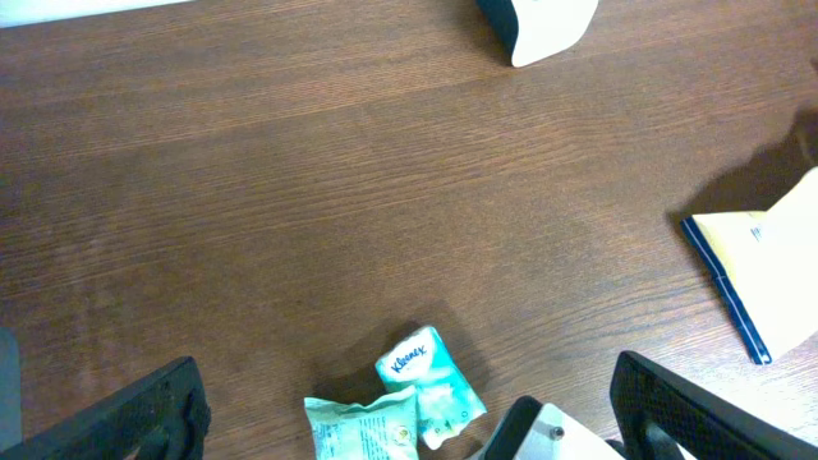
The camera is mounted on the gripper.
The packet at (x=418, y=364) lies at roughly 30.6 centimeters from the camera.
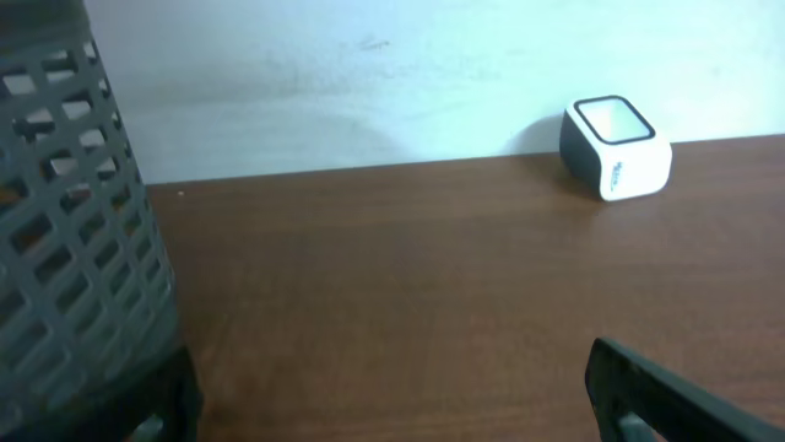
The grey slotted basket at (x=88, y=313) lies at roughly 25.8 centimeters from the camera.
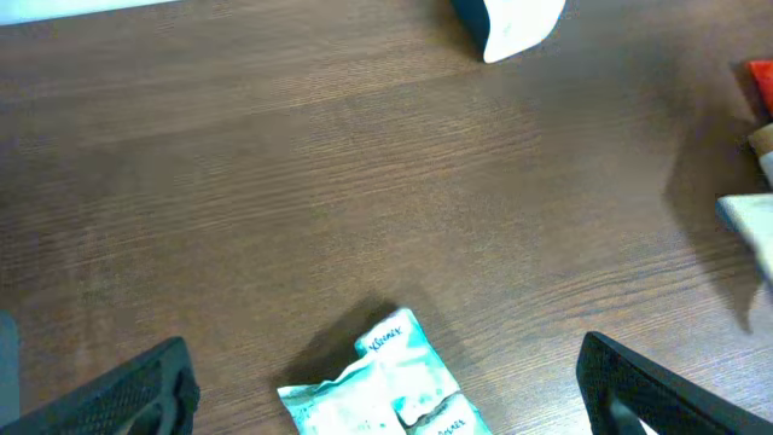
The packet at (x=419, y=380) lies at roughly 30.1 centimeters from the camera.
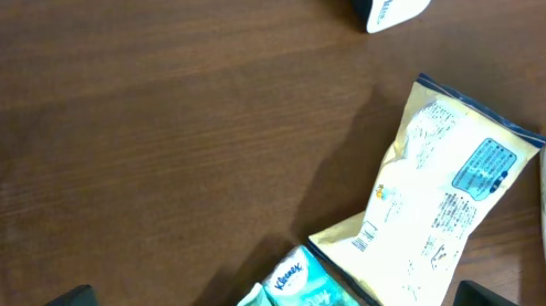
The packet at (x=460, y=153) lies at roughly 33.2 centimeters from the camera.
